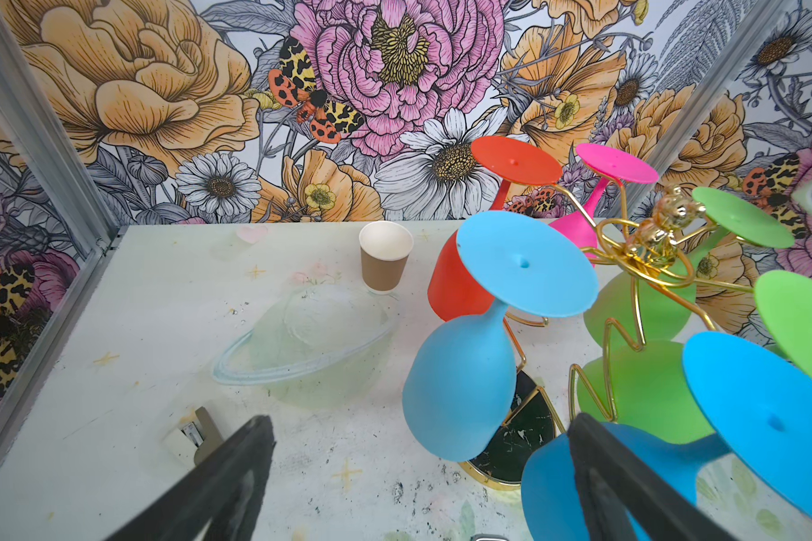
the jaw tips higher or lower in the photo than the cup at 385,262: lower
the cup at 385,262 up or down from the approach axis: down
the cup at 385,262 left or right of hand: left
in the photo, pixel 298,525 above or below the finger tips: below
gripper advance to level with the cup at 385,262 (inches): 13.6
